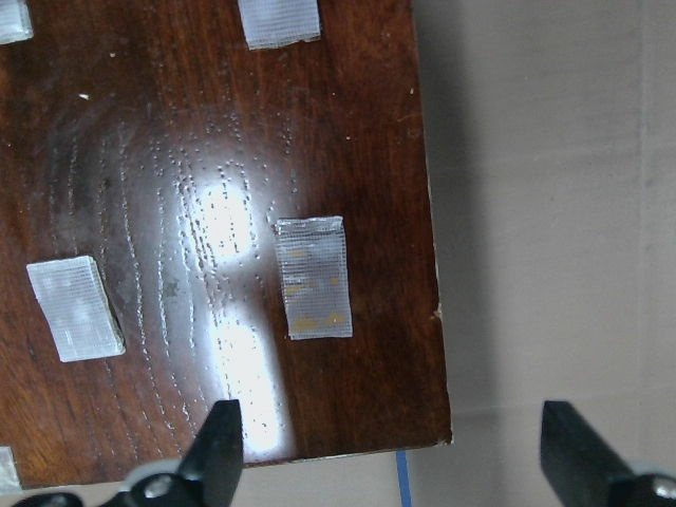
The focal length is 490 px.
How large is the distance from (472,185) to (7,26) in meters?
0.328

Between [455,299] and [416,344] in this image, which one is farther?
[455,299]

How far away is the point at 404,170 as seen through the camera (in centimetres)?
21.2

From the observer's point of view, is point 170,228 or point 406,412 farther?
point 406,412

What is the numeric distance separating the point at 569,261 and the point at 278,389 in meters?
0.302

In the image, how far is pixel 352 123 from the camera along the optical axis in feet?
0.681

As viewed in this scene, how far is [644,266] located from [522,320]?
0.115 m

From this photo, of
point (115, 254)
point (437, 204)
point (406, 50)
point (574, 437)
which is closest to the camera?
point (574, 437)

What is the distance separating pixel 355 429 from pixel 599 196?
0.300 metres

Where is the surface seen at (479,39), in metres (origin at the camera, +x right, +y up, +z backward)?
(0.107, 0.167, -0.379)

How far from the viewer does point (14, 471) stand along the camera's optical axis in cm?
25.6

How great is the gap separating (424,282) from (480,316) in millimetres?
239

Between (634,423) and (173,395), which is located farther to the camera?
(634,423)

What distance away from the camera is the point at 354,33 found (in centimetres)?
19.8

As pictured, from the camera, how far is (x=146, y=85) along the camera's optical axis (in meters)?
0.203

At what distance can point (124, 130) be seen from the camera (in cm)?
20.7

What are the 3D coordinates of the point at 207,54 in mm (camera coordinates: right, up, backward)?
(-54, 82, -200)

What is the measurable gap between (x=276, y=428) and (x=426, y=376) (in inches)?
3.15

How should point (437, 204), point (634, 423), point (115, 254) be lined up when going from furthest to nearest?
1. point (634, 423)
2. point (437, 204)
3. point (115, 254)

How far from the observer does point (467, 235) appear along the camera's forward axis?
424 mm

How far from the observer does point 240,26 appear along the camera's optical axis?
19.7cm

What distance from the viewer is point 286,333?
0.233 meters

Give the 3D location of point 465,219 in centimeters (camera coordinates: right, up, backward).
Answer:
(10.7, 3.1, -42.0)
